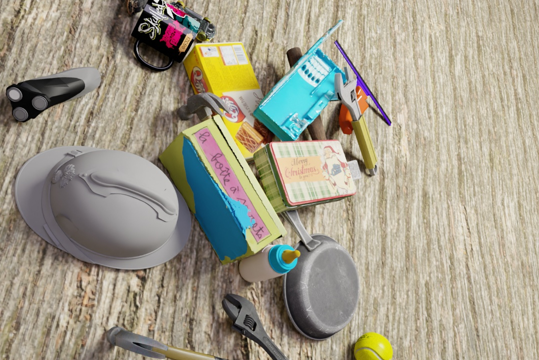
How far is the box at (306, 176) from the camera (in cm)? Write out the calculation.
Edges: (259, 175), (360, 175)
Actual size across the view ≈ 17.8 cm
Apparent size = 360 - 259 = 101 px
Focal length ≈ 460 px
Depth = focal length × actual size / apparent size = 460 × 17.8 / 101 = 81.1 cm
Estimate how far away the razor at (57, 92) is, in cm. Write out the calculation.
Edges: (11, 105), (100, 75)
Actual size across the view ≈ 14.5 cm
Apparent size = √((100 - 11)² + (105 - 75)²) = 94 px
Depth = focal length × actual size / apparent size = 460 × 14.5 / 94 = 71.0 cm
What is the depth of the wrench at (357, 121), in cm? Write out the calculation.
Edges: (344, 67), (372, 176)
Actual size across the view ≈ 23.0 cm
Apparent size = √((372 - 344)² + (176 - 67)²) = 113 px
Depth = focal length × actual size / apparent size = 460 × 23.0 / 113 = 93.6 cm
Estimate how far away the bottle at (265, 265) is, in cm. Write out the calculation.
Edges: (243, 278), (299, 250)
Actual size across the view ≈ 10.0 cm
Apparent size = √((299 - 243)² + (278 - 250)²) = 63 px
Depth = focal length × actual size / apparent size = 460 × 10.0 / 63 = 73.0 cm
